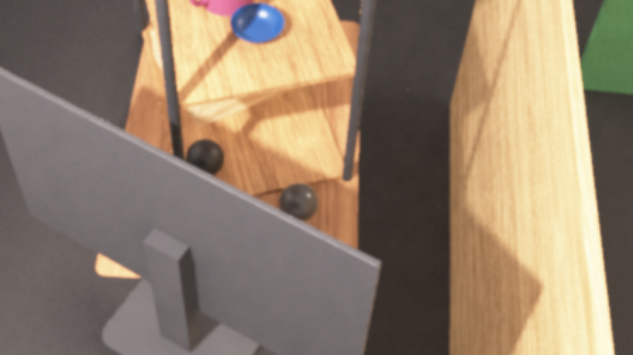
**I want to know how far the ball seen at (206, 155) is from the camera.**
5.1ft

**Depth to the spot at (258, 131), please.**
5.4ft

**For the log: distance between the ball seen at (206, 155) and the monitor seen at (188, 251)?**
1.2ft

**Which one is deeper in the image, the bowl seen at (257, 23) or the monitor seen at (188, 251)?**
the bowl

